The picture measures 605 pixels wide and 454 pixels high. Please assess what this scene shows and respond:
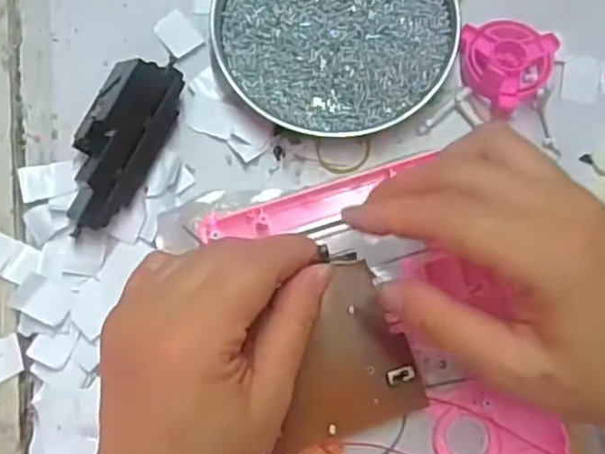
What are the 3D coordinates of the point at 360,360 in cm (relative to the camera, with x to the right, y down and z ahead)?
(2.7, 6.1, 32.6)

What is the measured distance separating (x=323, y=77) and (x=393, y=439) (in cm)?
19.5

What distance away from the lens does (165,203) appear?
0.373m

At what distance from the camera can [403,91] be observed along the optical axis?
1.214 ft

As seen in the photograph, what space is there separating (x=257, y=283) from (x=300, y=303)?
0.088 ft

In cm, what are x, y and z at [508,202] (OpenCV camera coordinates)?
(7.3, -0.9, 24.0)

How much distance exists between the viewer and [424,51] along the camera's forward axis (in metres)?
0.369

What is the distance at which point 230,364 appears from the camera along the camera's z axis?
0.250 meters

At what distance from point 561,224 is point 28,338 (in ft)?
0.891

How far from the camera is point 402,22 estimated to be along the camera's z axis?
37.4cm

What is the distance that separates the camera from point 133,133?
36.1 centimetres

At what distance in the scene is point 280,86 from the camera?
384mm

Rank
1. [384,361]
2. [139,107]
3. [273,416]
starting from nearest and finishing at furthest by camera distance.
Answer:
1. [273,416]
2. [384,361]
3. [139,107]

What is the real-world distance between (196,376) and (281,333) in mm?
41

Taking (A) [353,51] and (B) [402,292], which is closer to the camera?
(B) [402,292]

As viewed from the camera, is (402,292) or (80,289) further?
(80,289)

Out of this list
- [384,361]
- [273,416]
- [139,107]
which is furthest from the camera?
[139,107]

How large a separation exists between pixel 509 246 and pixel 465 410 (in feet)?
0.402

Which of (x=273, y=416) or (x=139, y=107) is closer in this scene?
(x=273, y=416)

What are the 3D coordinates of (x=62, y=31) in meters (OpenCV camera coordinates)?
(-0.144, -0.119, 0.399)

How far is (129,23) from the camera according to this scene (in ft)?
1.304

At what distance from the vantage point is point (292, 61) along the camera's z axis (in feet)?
1.267

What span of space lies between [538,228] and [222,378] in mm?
122
